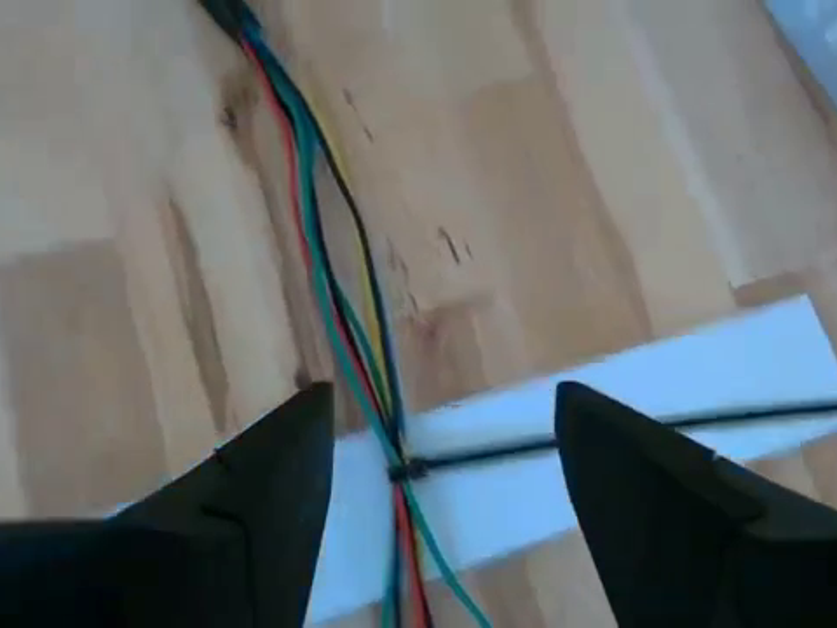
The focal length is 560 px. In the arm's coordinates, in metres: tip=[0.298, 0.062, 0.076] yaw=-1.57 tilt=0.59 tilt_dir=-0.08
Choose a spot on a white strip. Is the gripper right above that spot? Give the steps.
White strip: at (743, 372)
Where the gripper would land: (425, 420)
Error right in the picture ≈ 0.117 m
Error up in the picture ≈ 0.018 m
Picture right, in the arm's axes = (cos(yaw), sin(yaw)) = (cos(-1.57), sin(-1.57)) = (0.001, -1.000)
Picture up, in the arm's axes = (-sin(yaw), cos(yaw)) = (1.000, 0.001)
Move = error right × picture right + error up × picture up = 0.117 × (0.001, -1.000) + 0.018 × (1.000, 0.001) = (0.018, -0.117) m
Goal = tip + move = (0.298, 0.062) + (0.018, -0.117) = (0.316, -0.055) m
Distance to move = √(0.018² + (-0.117)²) = 0.118 m
Lined up (within 0.02 m)? 0.118 ≥ 0.02, so no
